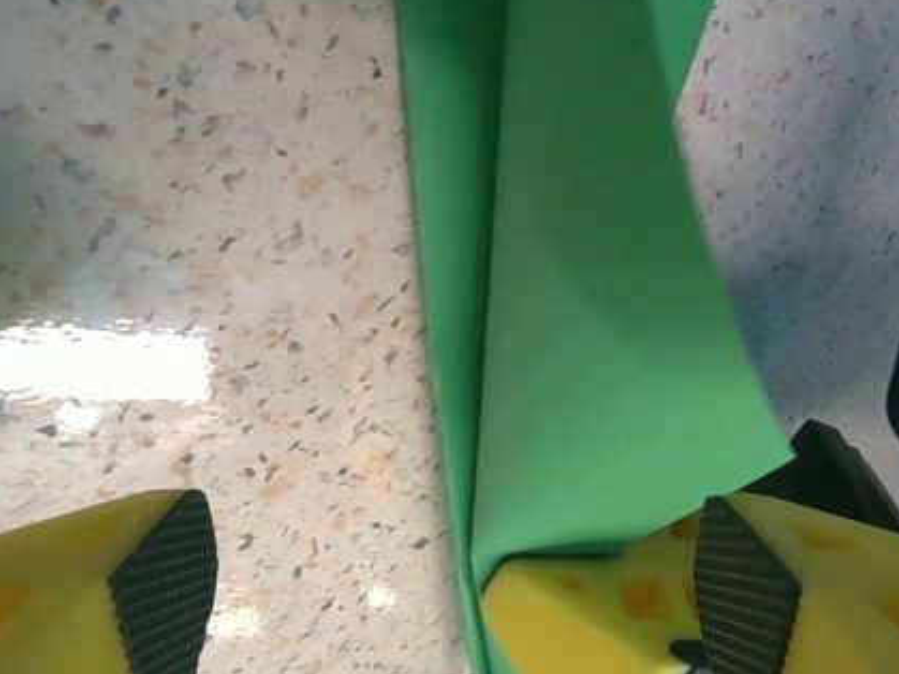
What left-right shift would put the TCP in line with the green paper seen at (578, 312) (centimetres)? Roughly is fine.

right by 2 centimetres

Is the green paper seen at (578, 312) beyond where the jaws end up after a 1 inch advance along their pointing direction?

yep

